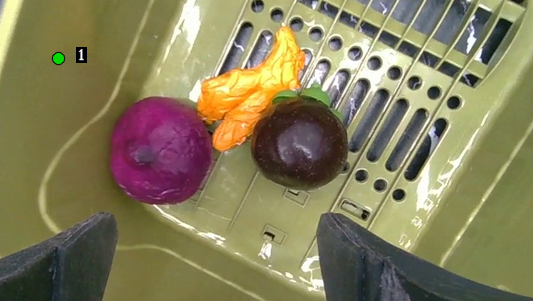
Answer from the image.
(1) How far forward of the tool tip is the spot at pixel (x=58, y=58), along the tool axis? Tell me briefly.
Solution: 0.096 meters ahead.
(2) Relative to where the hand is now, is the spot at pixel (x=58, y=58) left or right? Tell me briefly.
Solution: Left, judging by the image.
